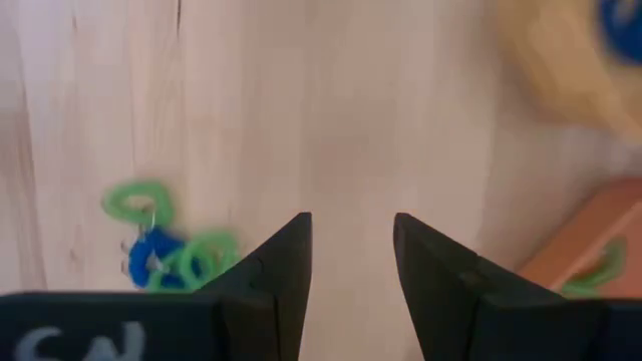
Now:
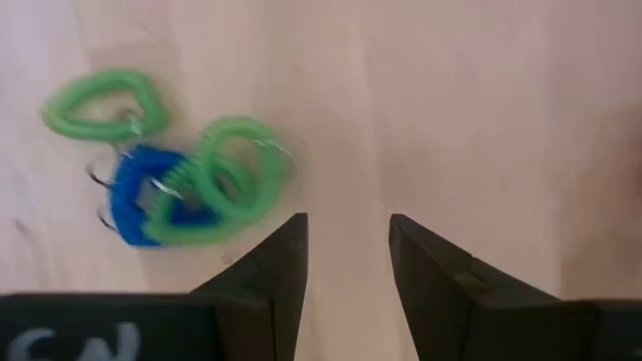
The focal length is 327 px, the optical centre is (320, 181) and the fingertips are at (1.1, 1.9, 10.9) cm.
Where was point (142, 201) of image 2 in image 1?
[148, 266]
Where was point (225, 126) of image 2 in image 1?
[204, 236]
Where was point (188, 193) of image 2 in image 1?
[174, 269]
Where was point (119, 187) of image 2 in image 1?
[136, 254]
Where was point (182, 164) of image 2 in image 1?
[174, 252]
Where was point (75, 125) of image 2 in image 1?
[119, 210]
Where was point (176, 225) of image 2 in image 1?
[163, 287]
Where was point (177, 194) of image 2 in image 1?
[167, 269]
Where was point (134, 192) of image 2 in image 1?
[145, 260]
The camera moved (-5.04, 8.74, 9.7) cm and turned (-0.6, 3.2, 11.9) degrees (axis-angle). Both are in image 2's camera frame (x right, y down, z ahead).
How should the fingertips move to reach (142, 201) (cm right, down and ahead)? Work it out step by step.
In image 1: (148, 266)
Lens distortion: small
With the camera's turn undone = (148, 266) rotated by (0.6, -3.2, -11.9) degrees = (146, 301)
Parallax in y = 301 − 201 = 100 px
Pixels from centre = 301 − 181 = 120 px
Depth = (focal length × move down − pixels from centre × move ahead) / parallax = (327 × 8.74 − 120 × 9.7) / 100 = (2857.98 − 1164) / 100 = 1693.98 / 100 = 16.9 cm
Right of the camera = (x − centre x) × depth / focal length = (142 − 320) × 16.9 / 327 = -9.2 cm
Down from the camera = (y − centre y) × depth / focal length = (201 − 181) × 16.9 / 327 = 1.0 cm
Offset = (right, down, depth) − fingertips = (-9.2, 1.0, 16.9) − (1.1, 1.9, 10.9) = (-10.3, -0.9, 6.0) cm
If I closed now, would that point be between the fingertips? no
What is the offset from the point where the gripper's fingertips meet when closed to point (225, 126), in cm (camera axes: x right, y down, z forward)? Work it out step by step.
In image 1: (204, 236)
Lens distortion: small
With the camera's turn undone = (204, 236) rotated by (0.6, -3.2, -11.9) degrees = (197, 259)
Parallax in y = 259 − 126 = 133 px
Pixels from centre = 259 − 181 = 78 px
Depth = (focal length × move down − pixels from centre × move ahead) / parallax = (327 × 8.74 − 78 × 9.7) / 133 = (2857.98 − 756.6) / 133 = 2101.38 / 133 = 15.8 cm
Right of the camera = (x − centre x) × depth / focal length = (225 − 320) × 15.8 / 327 = -4.6 cm
Down from the camera = (y − centre y) × depth / focal length = (126 − 181) × 15.8 / 327 = -2.7 cm
Offset = (right, down, depth) − fingertips = (-4.6, -2.7, 15.8) − (1.1, 1.9, 10.9) = (-5.7, -4.6, 4.9) cm
If I closed now, would that point be between the fingertips? no
